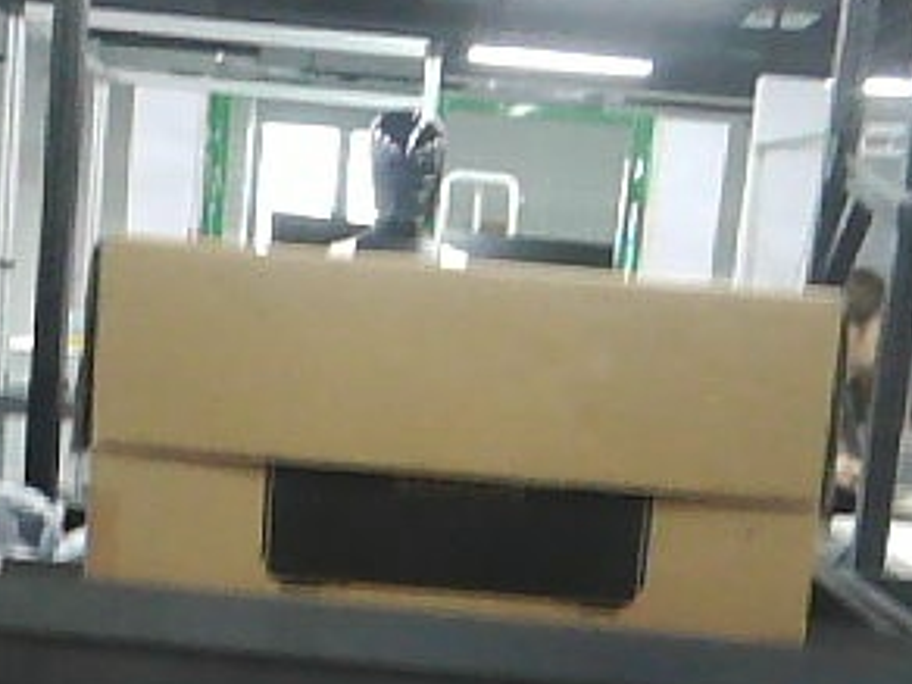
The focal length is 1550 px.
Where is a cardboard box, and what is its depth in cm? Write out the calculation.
Location: (529, 445)
Endpoints: (95, 408), (823, 469)
Apparent size = sqrt((823 - 95)^2 + (469 - 408)^2) = 731 px
Actual size: about 45.9 cm
Depth = focal length * actual size / apparent size = 1550 * 45.9 / 731 = 97.3 cm
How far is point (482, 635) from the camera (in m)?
0.94
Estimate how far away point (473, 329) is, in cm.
94.5
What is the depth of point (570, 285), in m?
0.96
